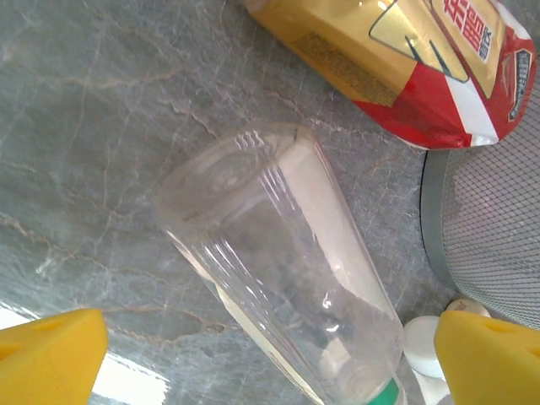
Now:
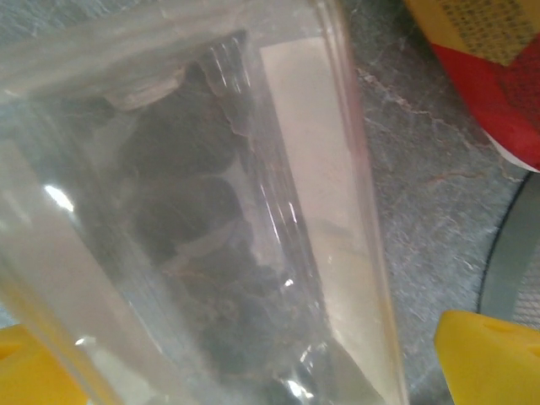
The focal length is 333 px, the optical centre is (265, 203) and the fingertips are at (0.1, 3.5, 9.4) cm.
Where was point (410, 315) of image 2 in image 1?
[381, 257]
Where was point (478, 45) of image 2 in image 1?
[373, 99]
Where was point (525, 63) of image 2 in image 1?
[398, 105]
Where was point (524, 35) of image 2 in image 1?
[393, 95]
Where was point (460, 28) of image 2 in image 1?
[361, 93]
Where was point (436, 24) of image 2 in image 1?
[348, 91]
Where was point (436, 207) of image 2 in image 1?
[378, 184]
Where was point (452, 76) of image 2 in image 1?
[365, 111]
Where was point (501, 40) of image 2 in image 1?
[384, 97]
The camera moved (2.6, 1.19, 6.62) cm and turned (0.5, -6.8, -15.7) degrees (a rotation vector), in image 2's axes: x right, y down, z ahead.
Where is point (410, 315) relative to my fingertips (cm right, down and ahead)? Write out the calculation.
Match in image 1: (381, 257)
Lens distortion: small
With the camera's turn undone = (381, 257) rotated by (-0.5, 6.8, 15.7) degrees = (406, 299)
Shift in y = 299 − 315 = -16 px
Pixels from centre = 299 − 203 = 96 px
Depth = (focal length × move down − pixels from centre × move ahead) / shift = (333 × 1.19 − 96 × 6.62) / (-16) = (396.27 − 635.52) / (-16) = -239.25 / (-16) = 15.0 cm
Right of the camera = (x − centre x) × depth / focal length = (410 − 265) × 15.0 / 333 = 6.5 cm
Down from the camera = (y − centre y) × depth / focal length = (315 − 203) × 15.0 / 333 = 5.0 cm
Offset = (right, down, depth) − fingertips = (6.5, 5.0, 15.0) − (0.1, 3.5, 9.4) = (6.4, 1.5, 5.6) cm
If I closed now, would that point be between the fingertips? no
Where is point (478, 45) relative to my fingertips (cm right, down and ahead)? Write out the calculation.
Match in image 1: (373, 99)
Lens distortion: small
With the camera's turn undone = (373, 99) rotated by (-0.5, 6.8, 15.7) degrees = (443, 137)
Shift in y = 137 − 45 = 92 px
Pixels from centre = 137 − 203 = -66 px
Depth = (focal length × move down − pixels from centre × move ahead) / shift = (333 × 1.19 − (-66) × 6.62) / 92 = (396.27 − (-436.92)) / 92 = 833.19 / 92 = 9.1 cm
Right of the camera ≈ 5.9 cm
Down from the camera ≈ -4.4 cm
Offset = (right, down, depth) − fingertips = (5.9, -4.4, 9.1) − (0.1, 3.5, 9.4) = (5.8, -7.9, -0.3) cm
If I closed now, would that point be between the fingertips? no
